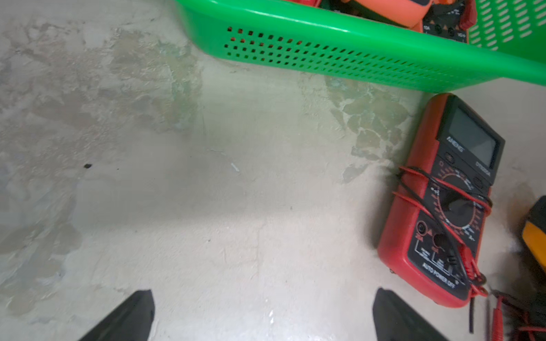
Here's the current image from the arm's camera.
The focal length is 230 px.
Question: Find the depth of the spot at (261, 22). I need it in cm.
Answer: 12.3 cm

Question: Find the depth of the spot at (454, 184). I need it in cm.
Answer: 22.6 cm

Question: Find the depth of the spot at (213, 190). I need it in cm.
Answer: 18.7 cm

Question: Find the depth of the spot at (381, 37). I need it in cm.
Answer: 13.8 cm

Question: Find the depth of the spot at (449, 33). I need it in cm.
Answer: 24.9 cm

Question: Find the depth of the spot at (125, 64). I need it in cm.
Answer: 18.2 cm

